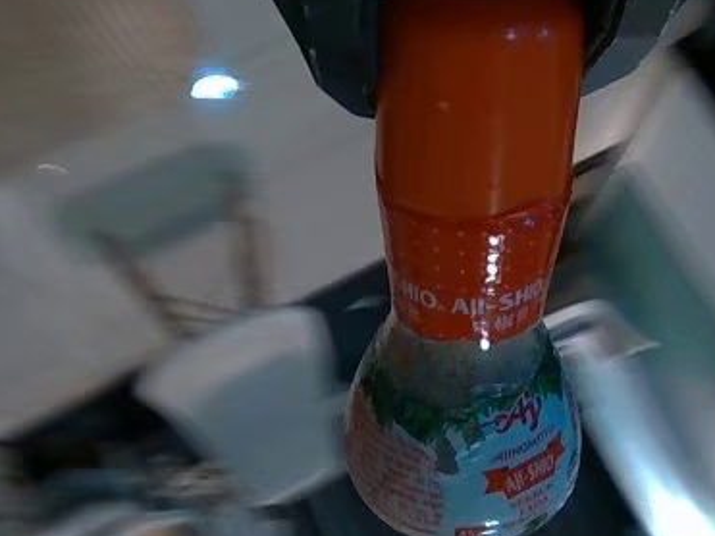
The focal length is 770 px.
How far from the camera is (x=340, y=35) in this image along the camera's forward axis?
0.079 metres

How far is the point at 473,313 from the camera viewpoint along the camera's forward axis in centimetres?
10.2

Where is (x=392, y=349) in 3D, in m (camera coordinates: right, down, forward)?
(0.005, 0.012, 0.113)

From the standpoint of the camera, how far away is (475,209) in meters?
0.092

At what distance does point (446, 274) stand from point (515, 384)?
21mm

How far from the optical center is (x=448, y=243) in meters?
0.096

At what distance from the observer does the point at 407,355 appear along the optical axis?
110 millimetres

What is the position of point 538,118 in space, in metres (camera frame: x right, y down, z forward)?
(0.021, -0.017, 0.086)

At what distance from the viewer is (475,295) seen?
10.0cm

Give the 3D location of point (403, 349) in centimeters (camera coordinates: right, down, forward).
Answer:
(0.7, 1.1, 11.1)

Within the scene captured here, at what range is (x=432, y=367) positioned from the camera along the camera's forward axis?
4.24 inches

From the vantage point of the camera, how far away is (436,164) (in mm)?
90

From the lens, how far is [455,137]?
88 mm

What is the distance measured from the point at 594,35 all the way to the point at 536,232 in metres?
0.025
